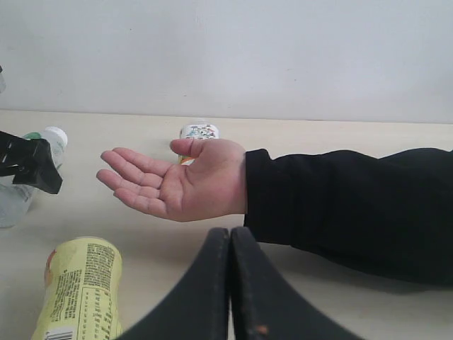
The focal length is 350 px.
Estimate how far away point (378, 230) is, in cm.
28.2
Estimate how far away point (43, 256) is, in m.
0.379
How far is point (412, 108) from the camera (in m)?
0.662
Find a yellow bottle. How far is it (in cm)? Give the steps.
Pixel: (78, 284)
Edges: (45, 288), (117, 289)
Size in pixels = √((117 − 45)² + (289 − 288)²) = 72 px
Actual size ≈ 5.6 cm
Depth = focal length × actual size ÷ size in pixels = 350 × 5.6 ÷ 72 = 27.2 cm
